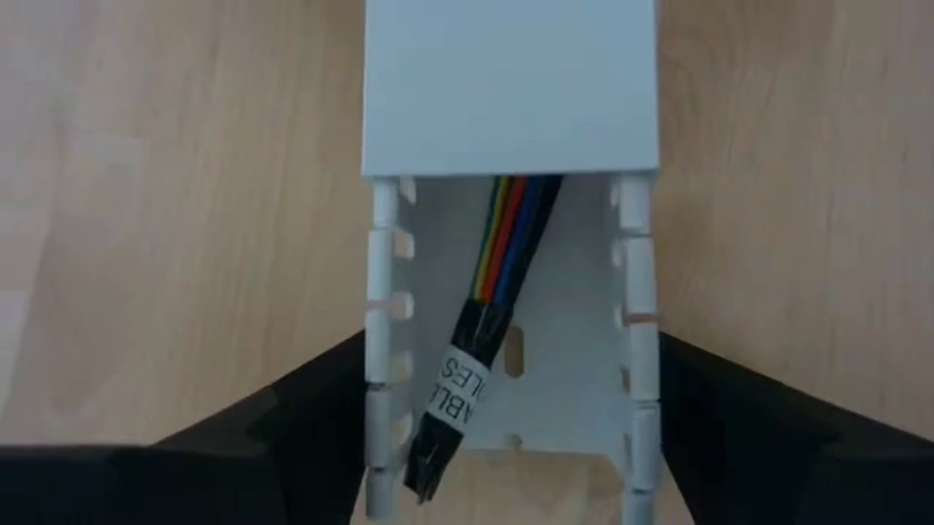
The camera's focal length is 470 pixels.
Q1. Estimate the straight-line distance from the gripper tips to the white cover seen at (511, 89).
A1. About 5.7 cm

